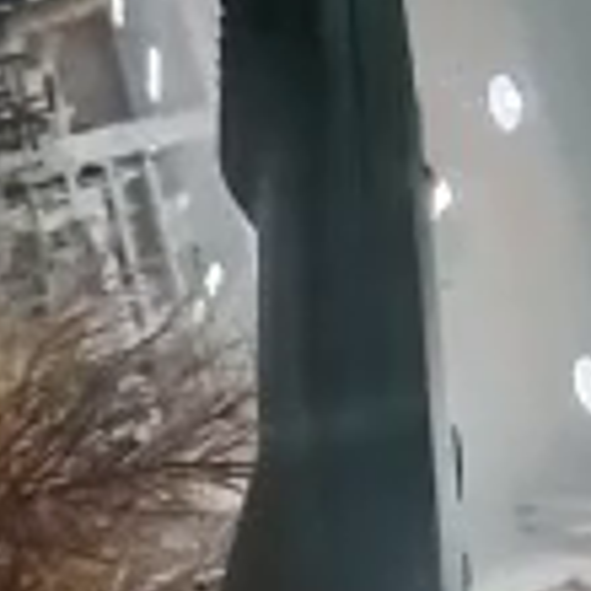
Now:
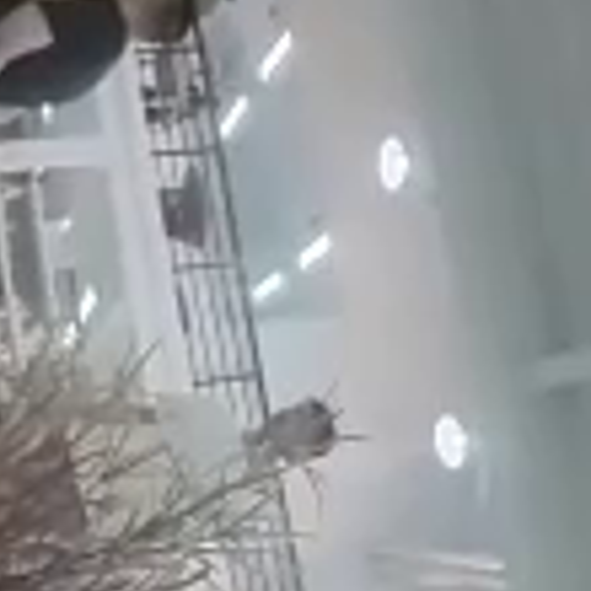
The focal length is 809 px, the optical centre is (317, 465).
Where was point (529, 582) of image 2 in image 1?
out of view
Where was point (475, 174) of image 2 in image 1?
[586, 97]
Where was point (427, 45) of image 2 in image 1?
out of view
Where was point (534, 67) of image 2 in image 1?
out of view
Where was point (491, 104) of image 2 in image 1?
out of view
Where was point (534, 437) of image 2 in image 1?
out of view
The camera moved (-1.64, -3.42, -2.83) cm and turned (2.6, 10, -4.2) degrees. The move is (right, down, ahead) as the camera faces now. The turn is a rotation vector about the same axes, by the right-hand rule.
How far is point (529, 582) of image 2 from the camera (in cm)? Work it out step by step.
Same point in image 1: out of view, so can't triangulate
Depth by eye ≈ 279.7 cm
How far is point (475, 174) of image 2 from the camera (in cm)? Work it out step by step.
Same point in image 1: (586, 97)
Lens distortion: too large to triangulate
Depth by eye ≈ 273.9 cm
